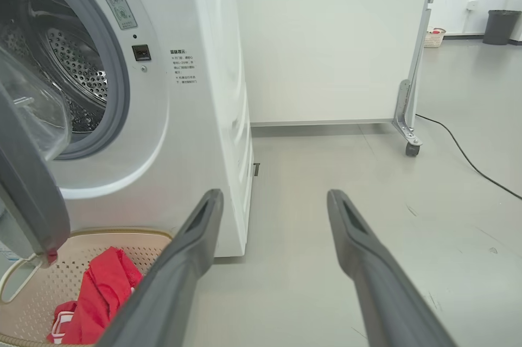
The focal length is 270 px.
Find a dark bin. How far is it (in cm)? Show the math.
Position in the image: (500, 27)
Edge pixels: (487, 24), (513, 29)
Size in the image = √((513 - 487)² + (29 - 24)²) = 26 px
Actual size ≈ 22.5 cm
Distance from the camera = focal length × actual size / size in the image = 270 × 22.5 / 26 = 233.7 cm
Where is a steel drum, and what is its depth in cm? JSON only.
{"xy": [74, 59], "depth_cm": 67.4}
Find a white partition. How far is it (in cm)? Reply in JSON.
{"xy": [341, 49], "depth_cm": 86.8}
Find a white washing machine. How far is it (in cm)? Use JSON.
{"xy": [189, 140], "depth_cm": 40.9}
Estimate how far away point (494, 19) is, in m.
2.225
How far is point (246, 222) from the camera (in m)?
0.625
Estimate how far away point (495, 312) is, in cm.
47.0
